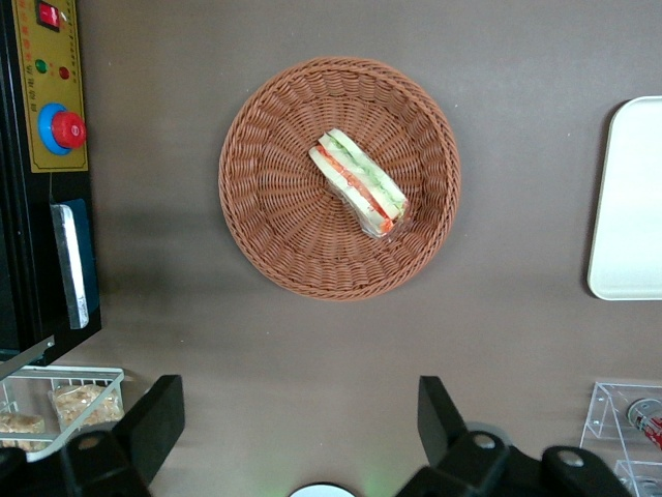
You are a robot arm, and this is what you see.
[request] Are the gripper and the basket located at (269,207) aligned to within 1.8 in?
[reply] no
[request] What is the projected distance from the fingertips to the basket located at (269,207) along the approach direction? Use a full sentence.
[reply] To be level with the basket located at (269,207), the gripper must still advance 39.1 cm.
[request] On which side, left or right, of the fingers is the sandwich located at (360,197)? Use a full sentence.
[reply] With respect to the fingers, the sandwich located at (360,197) is located on the right.
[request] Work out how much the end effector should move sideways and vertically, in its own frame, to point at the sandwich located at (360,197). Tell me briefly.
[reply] It's 4.3 cm right and 6.7 cm up.
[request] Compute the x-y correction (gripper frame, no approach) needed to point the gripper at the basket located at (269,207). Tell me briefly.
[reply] Move 7.2 cm left and 5.1 cm up.
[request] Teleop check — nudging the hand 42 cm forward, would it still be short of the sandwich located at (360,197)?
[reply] no
